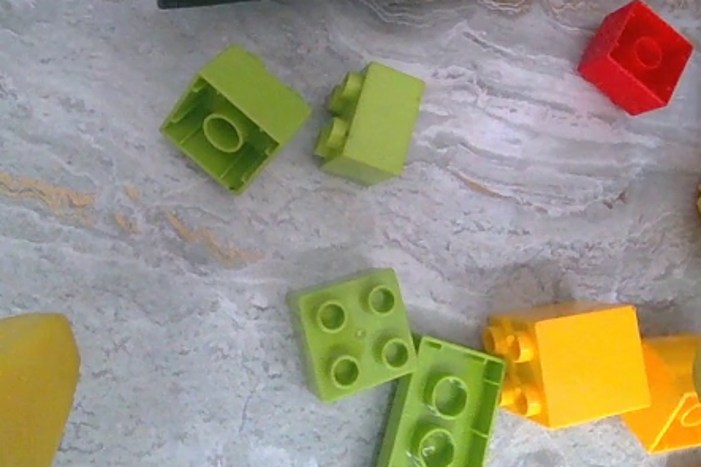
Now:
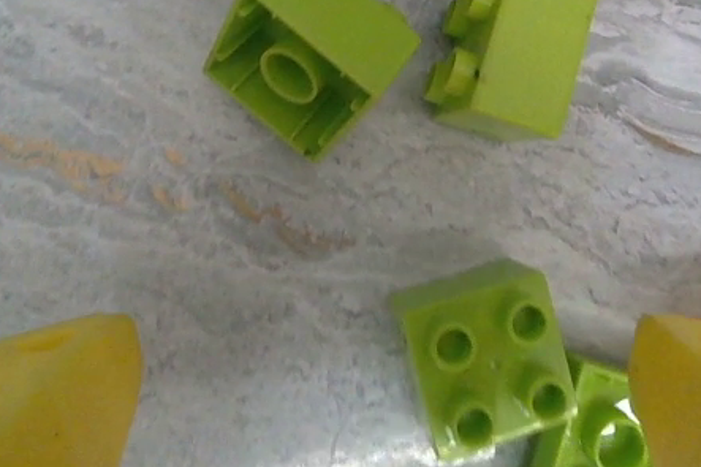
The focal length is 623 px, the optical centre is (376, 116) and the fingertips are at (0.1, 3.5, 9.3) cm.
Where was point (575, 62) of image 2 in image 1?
[410, 126]
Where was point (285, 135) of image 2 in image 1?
[217, 175]
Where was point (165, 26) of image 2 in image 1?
[130, 99]
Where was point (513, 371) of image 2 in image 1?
[373, 335]
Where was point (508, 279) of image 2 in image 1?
[370, 275]
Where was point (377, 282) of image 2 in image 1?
[279, 285]
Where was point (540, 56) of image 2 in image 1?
[387, 122]
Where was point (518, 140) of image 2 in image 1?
[378, 183]
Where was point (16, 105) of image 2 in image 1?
[15, 153]
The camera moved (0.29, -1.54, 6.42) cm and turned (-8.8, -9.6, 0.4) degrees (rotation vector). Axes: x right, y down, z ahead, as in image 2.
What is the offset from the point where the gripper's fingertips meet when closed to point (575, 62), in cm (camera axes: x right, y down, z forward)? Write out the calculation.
Match in image 1: (410, 126)
Lens distortion: small
With the camera's turn undone = (410, 126) rotated by (8.8, 9.6, -0.4) degrees = (517, 28)
Disparity in x = 517 − 575 = -58 px
Pixels from centre = 517 − 376 = 141 px
Depth = (focal length × move right − pixels from centre × move ahead) / disparity = (623 × 0.29 − 141 × 6.42) / (-58) = (180.67 − 905.22) / (-58) = -724.55 / (-58) = 12.5 cm
Right of the camera = (x − centre x) × depth / focal length = (575 − 376) × 12.5 / 623 = 4.0 cm
Down from the camera = (y − centre y) × depth / focal length = (62 − 116) × 12.5 / 623 = -1.1 cm
Offset = (right, down, depth) − fingertips = (4.0, -1.1, 12.5) − (0.1, 3.5, 9.3) = (3.9, -4.6, 3.2) cm
Between the fingers? no
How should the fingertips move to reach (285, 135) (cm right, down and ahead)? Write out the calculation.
Match in image 1: (217, 175)
Lens distortion: small
With the camera's turn undone = (217, 175) rotated by (8.8, 9.6, -0.4) degrees = (325, 79)
Disparity in y = 79 − 135 = -56 px
Pixels from centre = 79 − 116 = -37 px
Depth = (focal length × move down − pixels from centre × move ahead) / disparity = (623 × (-1.54) − (-37) × 6.42) / (-56) = (-959.42 − (-237.54)) / (-56) = -721.88 / (-56) = 12.9 cm
Right of the camera = (x − centre x) × depth / focal length = (285 − 376) × 12.9 / 623 = -1.9 cm
Down from the camera = (y − centre y) × depth / focal length = (135 − 116) × 12.9 / 623 = 0.4 cm
Offset = (right, down, depth) − fingertips = (-1.9, 0.4, 12.9) − (0.1, 3.5, 9.3) = (-2.0, -3.1, 3.6) cm
Between the fingers? no
